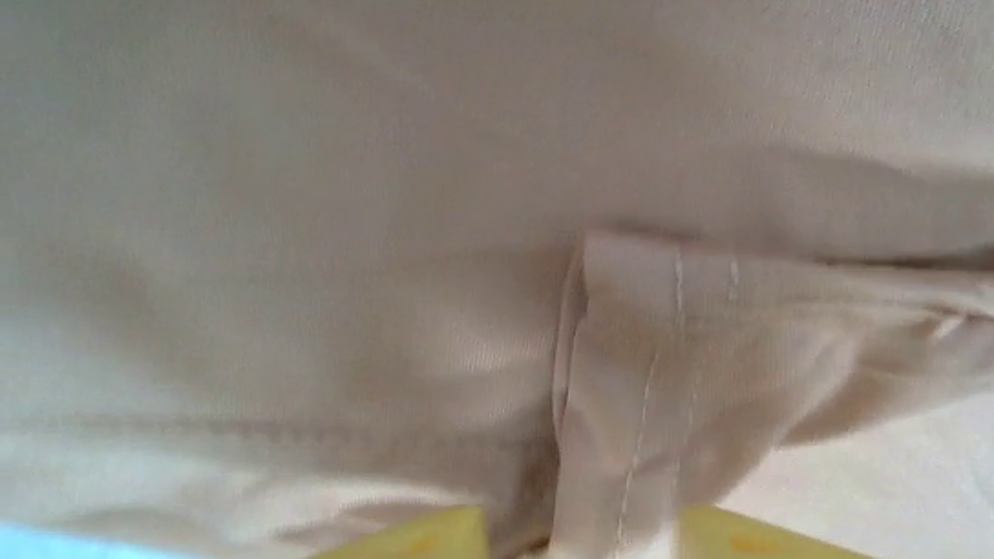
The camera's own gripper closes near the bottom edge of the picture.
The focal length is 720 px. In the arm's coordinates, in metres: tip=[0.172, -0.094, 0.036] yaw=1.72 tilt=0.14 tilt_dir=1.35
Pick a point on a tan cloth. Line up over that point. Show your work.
Tan cloth: at (826, 92)
Spot straight below the gripper: (566, 461)
Error right in the picture: about 0.034 m
Error up in the picture: about 0.053 m
Picture right, in the arm's axes = (cos(yaw), sin(yaw)) = (cos(1.72), sin(1.72)) = (-0.149, 0.989)
Picture up, in the arm's axes = (-sin(yaw), cos(yaw)) = (-0.989, -0.149)
Move = error right * picture right + error up * picture up = 0.034 * (-0.149, 0.989) + 0.053 * (-0.989, -0.149) = (-0.057, 0.026) m
New position = tip + move = (0.172, -0.094) + (-0.057, 0.026) = (0.115, -0.068) m
Distance to move = sqrt((-0.057)^2 + 0.026^2) = 0.063 m
Lined up already (within 0.02 m)? 0.063 >= 0.02, so no
